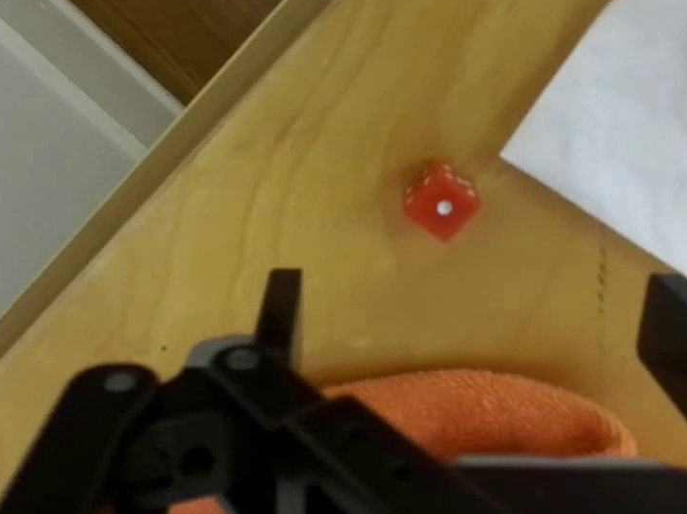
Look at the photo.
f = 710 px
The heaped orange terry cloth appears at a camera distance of 0.21m.
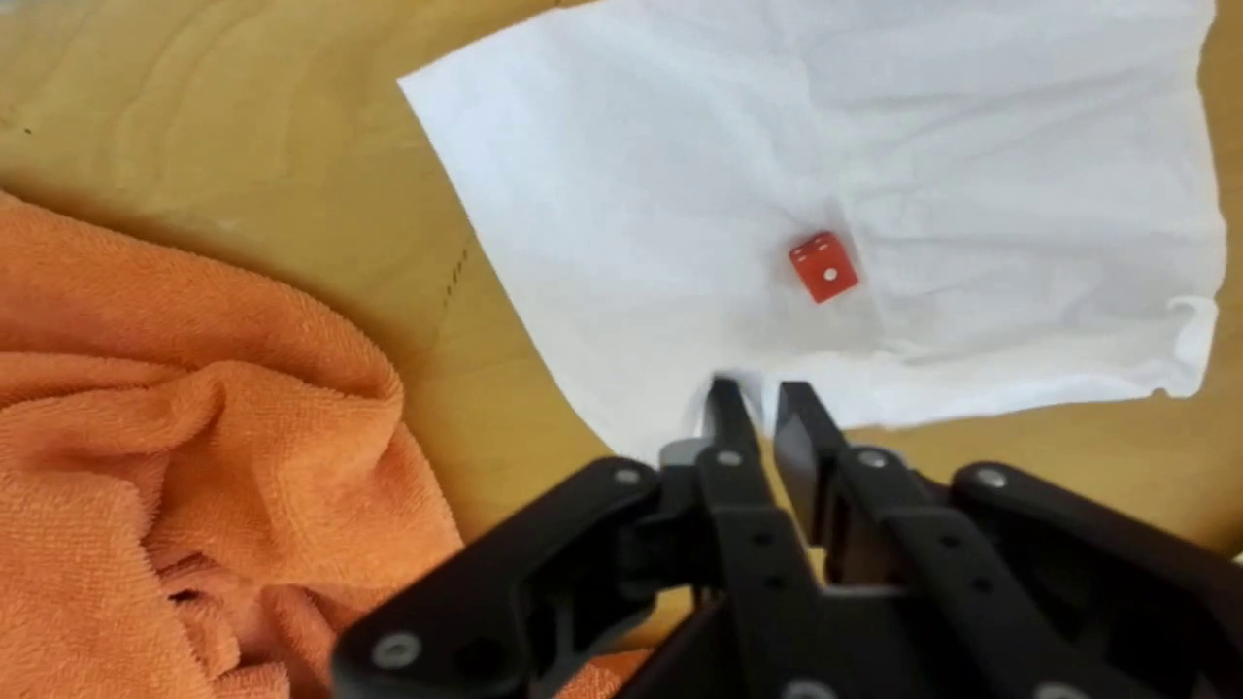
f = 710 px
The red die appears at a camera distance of 0.22m.
